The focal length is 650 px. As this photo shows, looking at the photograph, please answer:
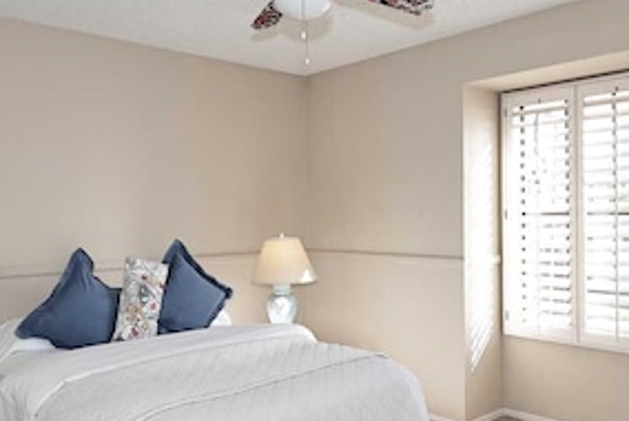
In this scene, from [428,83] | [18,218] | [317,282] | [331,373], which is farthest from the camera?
[317,282]

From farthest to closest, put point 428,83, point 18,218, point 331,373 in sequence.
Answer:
point 428,83 → point 18,218 → point 331,373

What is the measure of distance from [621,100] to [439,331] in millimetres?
1872

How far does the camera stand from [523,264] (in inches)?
177

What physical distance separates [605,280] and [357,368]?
75.5 inches

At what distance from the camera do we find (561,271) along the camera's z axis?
4.27 m

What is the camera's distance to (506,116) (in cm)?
460

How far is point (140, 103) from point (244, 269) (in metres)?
1.49

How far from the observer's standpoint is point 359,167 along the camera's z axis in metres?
5.08

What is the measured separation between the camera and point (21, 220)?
12.7 ft

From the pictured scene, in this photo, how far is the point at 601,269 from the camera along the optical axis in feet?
13.4

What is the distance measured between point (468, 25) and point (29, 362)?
322 cm

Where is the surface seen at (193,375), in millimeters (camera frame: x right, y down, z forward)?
(-540, 736, 2877)

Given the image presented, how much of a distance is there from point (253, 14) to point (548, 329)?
2790 millimetres

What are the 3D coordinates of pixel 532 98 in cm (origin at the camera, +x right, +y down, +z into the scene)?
(147, -75, 441)

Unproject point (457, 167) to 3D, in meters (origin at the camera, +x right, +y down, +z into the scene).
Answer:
(0.96, -0.29, 4.39)

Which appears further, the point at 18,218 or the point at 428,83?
the point at 428,83

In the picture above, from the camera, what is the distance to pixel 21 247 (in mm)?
3858

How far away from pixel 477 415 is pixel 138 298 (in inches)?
94.8

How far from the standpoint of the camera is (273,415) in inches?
99.5

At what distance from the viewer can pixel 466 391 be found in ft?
14.2

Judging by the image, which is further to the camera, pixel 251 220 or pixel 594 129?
pixel 251 220

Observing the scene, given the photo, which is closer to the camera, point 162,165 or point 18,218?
point 18,218
